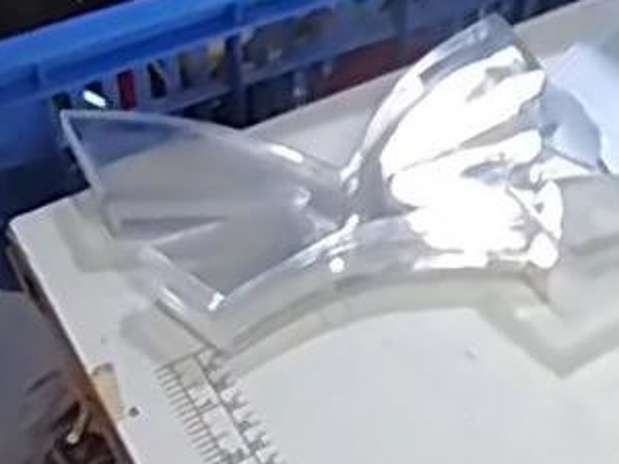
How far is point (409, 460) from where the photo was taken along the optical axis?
1.555ft

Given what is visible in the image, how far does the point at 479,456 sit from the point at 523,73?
19.8 cm

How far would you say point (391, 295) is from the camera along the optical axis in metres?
0.52

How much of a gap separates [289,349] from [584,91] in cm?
20.1

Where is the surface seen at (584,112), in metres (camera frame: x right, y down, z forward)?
(0.129, -0.056, 0.578)

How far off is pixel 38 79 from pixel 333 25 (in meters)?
0.16

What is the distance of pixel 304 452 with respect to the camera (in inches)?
18.81

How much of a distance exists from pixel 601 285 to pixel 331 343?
0.12 m

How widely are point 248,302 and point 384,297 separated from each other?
0.06 m

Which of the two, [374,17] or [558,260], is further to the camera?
[374,17]

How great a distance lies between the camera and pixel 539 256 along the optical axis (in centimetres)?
53.8

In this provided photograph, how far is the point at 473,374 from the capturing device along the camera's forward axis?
49.9cm

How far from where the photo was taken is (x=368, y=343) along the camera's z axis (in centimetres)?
50.8

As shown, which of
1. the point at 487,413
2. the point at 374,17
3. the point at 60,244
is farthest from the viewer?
the point at 374,17

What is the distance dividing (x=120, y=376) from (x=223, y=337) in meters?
0.04

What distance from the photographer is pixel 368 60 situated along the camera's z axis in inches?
25.85

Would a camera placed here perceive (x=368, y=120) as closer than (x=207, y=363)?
No

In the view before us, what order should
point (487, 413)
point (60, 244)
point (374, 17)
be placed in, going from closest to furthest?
point (487, 413)
point (60, 244)
point (374, 17)

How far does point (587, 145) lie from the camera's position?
57.3cm

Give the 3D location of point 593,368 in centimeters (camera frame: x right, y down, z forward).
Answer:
(11.6, 5.6, 50.5)

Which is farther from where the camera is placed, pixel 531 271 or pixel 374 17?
pixel 374 17

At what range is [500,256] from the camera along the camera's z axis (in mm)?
535

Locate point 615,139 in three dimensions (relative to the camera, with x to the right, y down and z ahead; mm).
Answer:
(143, -43, 575)
